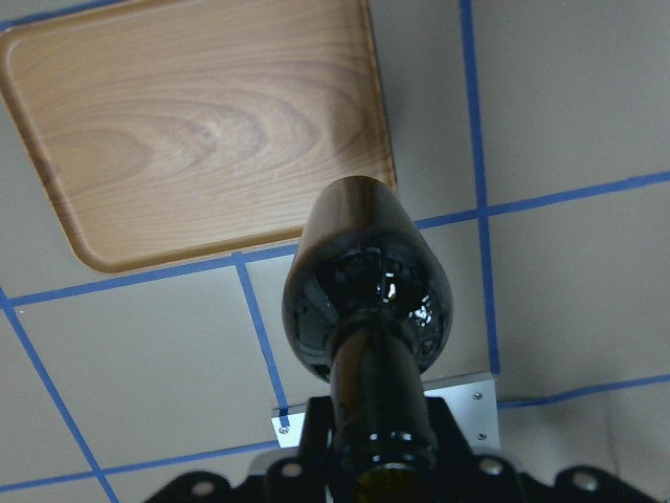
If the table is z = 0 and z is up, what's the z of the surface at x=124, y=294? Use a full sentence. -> Measured up from the table, the surface at x=124, y=294 is at 0 mm.
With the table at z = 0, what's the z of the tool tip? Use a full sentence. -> The tool tip's height over the table is 313 mm.
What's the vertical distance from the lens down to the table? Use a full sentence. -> The lens's height over the table is 435 mm.
